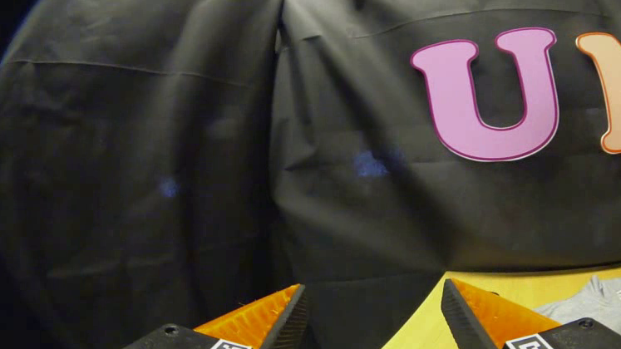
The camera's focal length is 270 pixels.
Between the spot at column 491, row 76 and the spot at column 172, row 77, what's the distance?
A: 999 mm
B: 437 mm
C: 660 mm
C
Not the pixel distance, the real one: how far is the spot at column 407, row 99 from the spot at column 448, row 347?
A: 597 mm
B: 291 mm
A
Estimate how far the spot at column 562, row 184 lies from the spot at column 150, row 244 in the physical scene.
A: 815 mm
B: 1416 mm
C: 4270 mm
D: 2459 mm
A
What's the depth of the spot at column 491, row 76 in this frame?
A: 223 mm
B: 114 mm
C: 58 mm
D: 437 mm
D
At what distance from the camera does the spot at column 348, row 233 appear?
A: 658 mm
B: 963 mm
A
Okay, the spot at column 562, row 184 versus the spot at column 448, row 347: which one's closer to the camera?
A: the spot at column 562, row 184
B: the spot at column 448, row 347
B
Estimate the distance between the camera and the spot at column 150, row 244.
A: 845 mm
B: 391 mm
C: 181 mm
B
